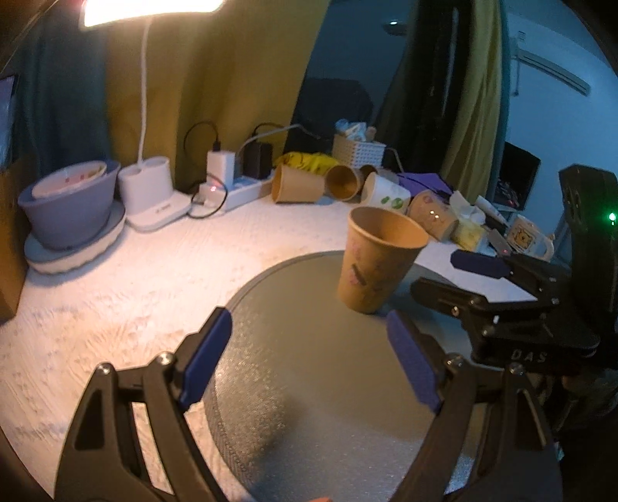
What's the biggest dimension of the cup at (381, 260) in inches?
4.0 inches
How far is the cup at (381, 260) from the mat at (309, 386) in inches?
4.2 inches
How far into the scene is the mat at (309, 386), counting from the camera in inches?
5.8 inches
